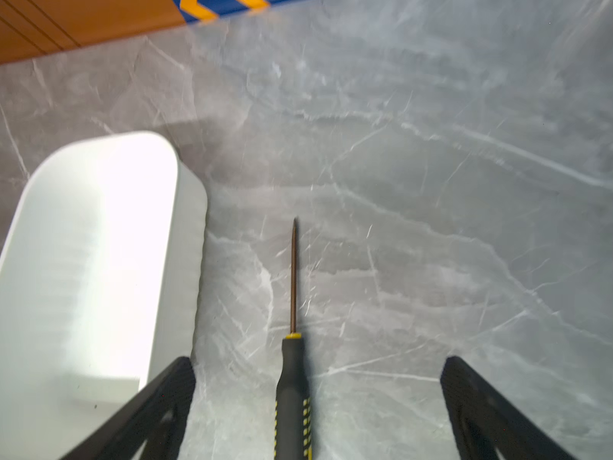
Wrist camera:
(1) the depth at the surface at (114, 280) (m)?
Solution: about 0.284 m
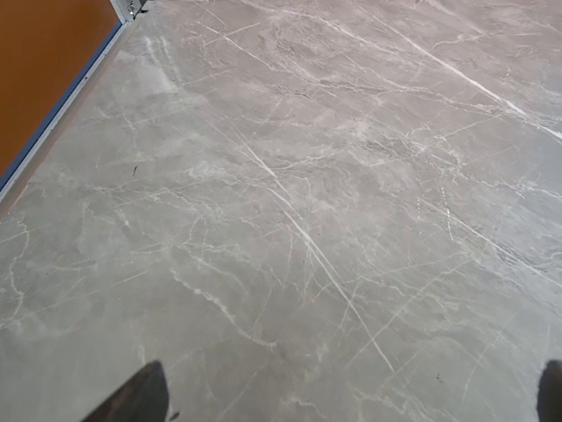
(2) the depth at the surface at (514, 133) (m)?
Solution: about 0.280 m
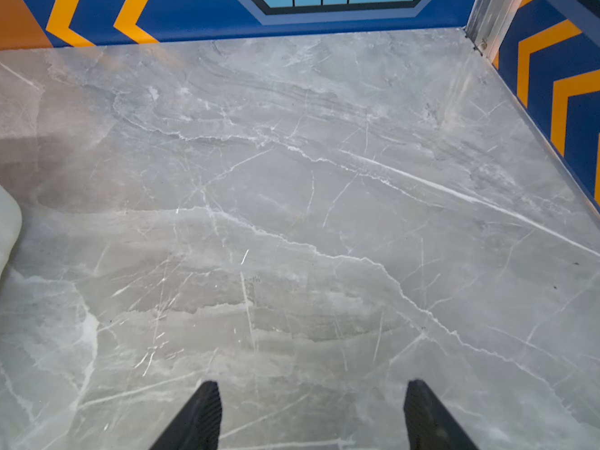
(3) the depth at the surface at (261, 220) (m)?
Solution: about 0.244 m
